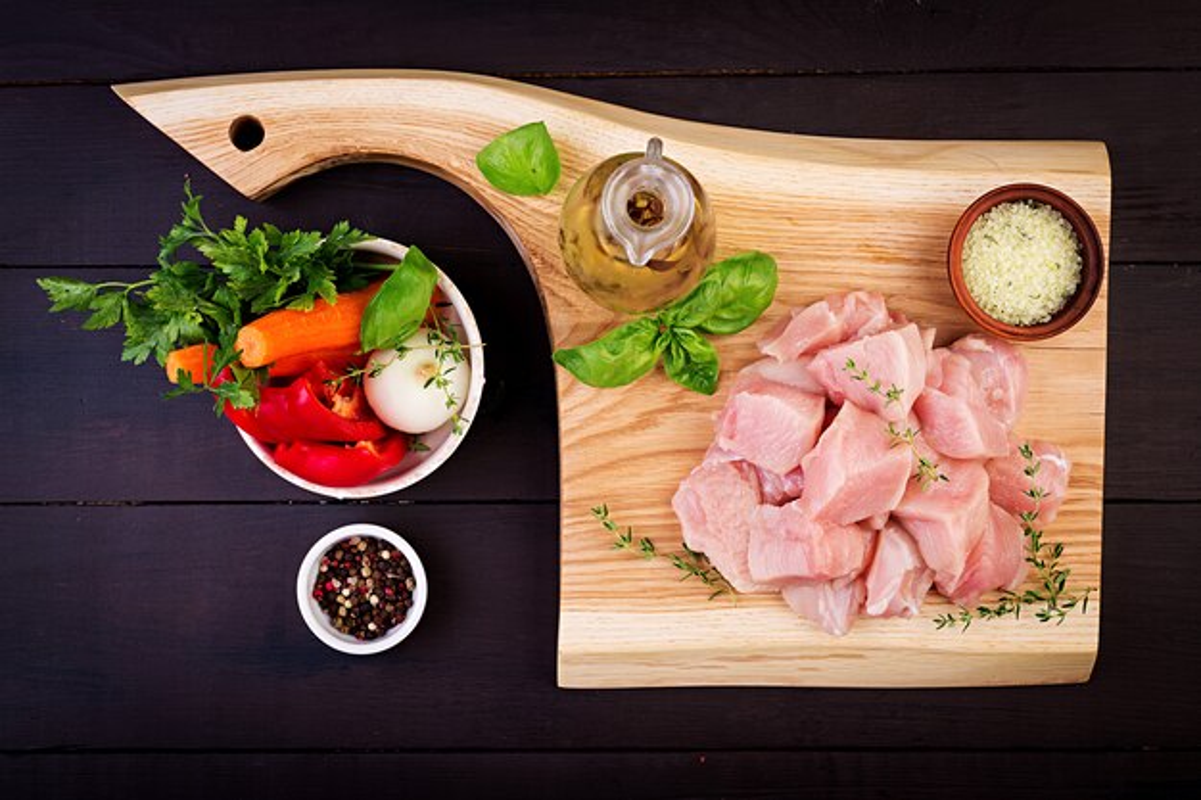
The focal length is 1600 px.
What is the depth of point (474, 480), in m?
0.916
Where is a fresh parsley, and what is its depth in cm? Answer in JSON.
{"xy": [215, 290], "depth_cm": 80.4}
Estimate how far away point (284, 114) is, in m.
0.844
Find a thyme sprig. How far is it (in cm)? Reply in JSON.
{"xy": [1042, 566], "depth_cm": 82.9}
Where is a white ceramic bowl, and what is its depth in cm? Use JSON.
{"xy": [430, 440], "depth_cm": 85.2}
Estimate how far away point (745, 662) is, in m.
0.845
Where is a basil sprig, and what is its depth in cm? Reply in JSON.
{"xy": [680, 330], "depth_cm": 80.2}
